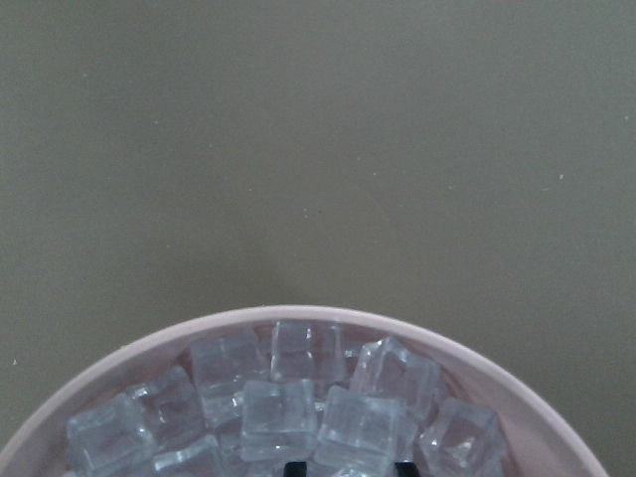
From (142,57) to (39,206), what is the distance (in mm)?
88

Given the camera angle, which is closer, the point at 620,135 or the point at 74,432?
the point at 74,432

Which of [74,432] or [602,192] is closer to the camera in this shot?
[74,432]

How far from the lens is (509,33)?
0.219 meters

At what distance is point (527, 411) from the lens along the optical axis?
0.705 ft

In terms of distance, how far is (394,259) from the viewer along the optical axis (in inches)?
8.64

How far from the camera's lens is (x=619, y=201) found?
0.217 meters

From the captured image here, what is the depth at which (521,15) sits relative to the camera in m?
0.219

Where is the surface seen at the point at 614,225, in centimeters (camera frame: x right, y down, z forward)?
(13.9, -0.8, 21.7)

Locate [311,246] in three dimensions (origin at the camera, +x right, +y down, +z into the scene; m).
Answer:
(-0.003, 0.003, 0.221)

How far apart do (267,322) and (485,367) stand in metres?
0.113

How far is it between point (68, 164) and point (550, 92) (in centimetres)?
23.4

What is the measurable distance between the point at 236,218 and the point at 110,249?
63 millimetres

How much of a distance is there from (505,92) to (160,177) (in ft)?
0.556

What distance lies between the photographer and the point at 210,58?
223 mm

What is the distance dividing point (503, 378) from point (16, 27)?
0.942ft

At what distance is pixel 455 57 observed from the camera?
220 millimetres

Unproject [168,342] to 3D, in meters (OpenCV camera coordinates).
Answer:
(-0.051, 0.034, 0.157)

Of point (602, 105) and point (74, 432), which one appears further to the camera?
point (602, 105)

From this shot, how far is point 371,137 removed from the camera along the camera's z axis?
0.723 feet

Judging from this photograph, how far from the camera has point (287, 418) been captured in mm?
151
